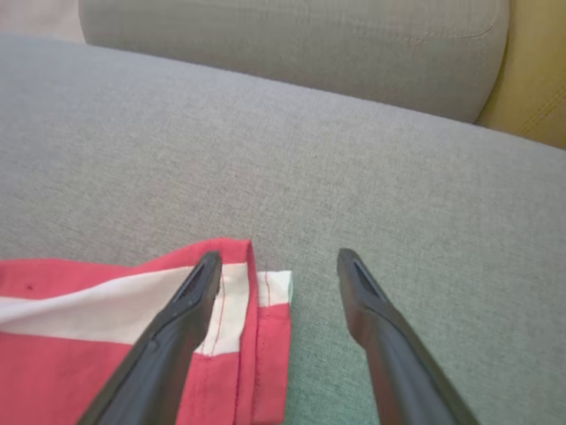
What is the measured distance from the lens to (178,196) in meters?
0.181

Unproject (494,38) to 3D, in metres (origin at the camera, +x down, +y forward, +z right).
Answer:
(-0.185, 0.318, 0.224)

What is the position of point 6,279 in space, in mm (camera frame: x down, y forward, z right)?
(34, 139, -143)

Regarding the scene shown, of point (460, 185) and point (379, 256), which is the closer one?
point (379, 256)

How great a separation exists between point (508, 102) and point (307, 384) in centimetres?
38.5

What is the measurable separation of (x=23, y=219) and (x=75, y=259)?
52mm

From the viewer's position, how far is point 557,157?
0.202 m

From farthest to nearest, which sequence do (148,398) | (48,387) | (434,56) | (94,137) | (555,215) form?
1. (434,56)
2. (94,137)
3. (555,215)
4. (48,387)
5. (148,398)

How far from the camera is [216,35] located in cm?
35.5

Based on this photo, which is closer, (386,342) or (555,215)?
(386,342)

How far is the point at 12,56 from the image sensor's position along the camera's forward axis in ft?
0.865

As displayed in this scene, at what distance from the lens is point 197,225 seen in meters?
0.171

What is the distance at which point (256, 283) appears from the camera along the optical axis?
146 millimetres

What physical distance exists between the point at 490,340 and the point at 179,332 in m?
0.153

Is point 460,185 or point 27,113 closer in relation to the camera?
point 460,185

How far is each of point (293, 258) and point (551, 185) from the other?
17.6 centimetres

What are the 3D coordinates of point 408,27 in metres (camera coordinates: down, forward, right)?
(-0.190, 0.313, 0.129)

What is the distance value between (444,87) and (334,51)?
0.423 ft

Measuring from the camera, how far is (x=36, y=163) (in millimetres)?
197

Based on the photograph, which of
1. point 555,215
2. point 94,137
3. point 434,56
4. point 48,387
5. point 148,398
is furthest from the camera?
point 434,56

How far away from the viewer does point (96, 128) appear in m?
0.211

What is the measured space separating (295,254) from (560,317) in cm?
14.4

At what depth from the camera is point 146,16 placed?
36.3 centimetres
